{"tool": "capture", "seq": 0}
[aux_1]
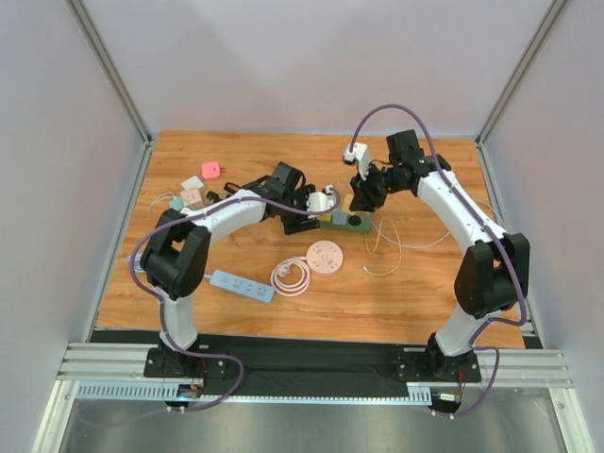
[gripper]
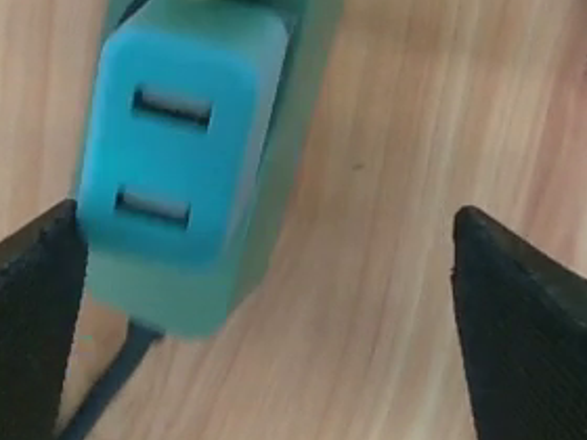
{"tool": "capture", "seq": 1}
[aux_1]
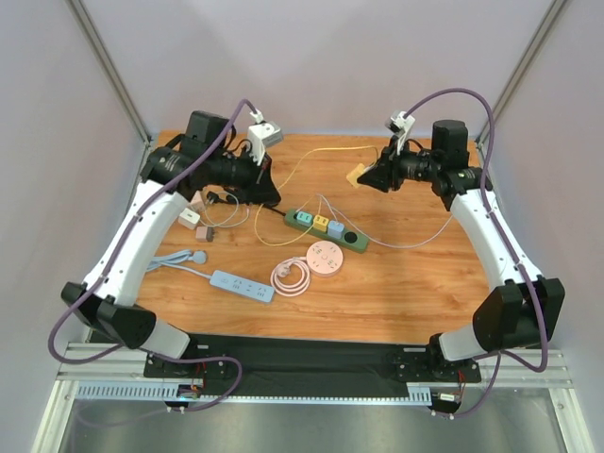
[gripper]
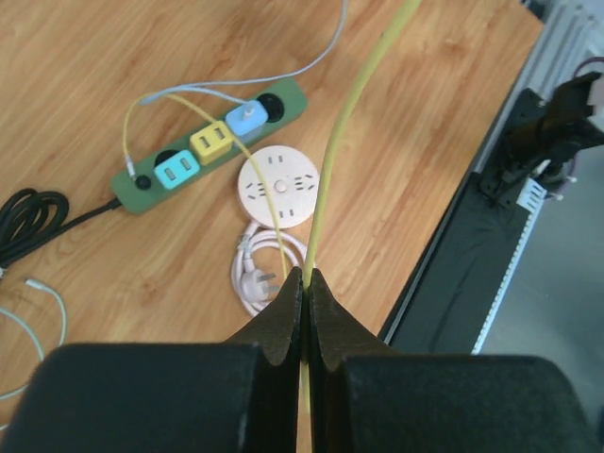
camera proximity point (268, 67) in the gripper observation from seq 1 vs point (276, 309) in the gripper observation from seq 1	Point (276, 309) in the gripper observation from seq 1.
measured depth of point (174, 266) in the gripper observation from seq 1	43 centimeters.
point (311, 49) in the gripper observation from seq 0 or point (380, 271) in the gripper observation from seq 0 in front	Point (311, 49) in the gripper observation from seq 0.
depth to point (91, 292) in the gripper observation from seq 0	19 centimeters.
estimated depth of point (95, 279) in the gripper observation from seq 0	19 centimeters.
